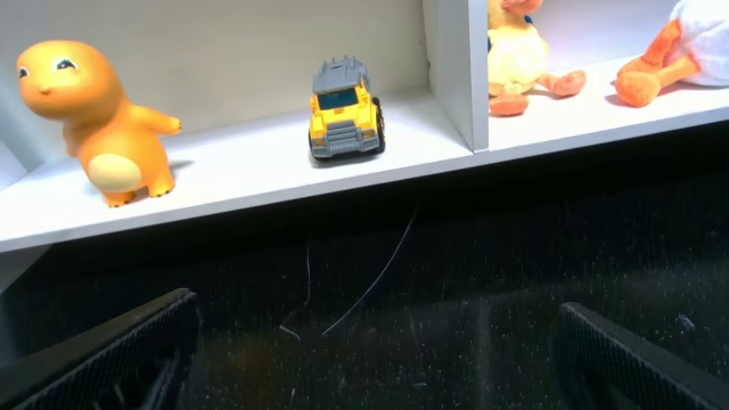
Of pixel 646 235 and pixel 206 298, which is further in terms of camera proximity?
pixel 206 298

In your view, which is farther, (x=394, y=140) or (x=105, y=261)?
(x=105, y=261)

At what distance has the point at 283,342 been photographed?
288 millimetres

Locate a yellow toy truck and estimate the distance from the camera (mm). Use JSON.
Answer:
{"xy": [345, 108], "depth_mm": 301}

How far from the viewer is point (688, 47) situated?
288mm

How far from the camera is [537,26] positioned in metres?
0.392

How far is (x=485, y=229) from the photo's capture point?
0.350 m

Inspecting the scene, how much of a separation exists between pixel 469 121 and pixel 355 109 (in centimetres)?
9.0

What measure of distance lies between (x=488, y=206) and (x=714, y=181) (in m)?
0.202

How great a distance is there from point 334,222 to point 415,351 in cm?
18.6

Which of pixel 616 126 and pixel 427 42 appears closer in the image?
pixel 616 126

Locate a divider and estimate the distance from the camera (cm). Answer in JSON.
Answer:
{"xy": [449, 68], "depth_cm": 32.1}

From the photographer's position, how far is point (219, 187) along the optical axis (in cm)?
32.7

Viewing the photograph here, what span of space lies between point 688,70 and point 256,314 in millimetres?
404

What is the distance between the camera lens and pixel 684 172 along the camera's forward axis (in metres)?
0.358

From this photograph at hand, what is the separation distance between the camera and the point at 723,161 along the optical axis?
35.9cm

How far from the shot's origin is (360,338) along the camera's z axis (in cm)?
27.6

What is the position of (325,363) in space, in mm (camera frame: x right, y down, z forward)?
(-22, 113, 264)

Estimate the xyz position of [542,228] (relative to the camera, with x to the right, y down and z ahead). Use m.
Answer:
(0.170, 0.020, 0.335)
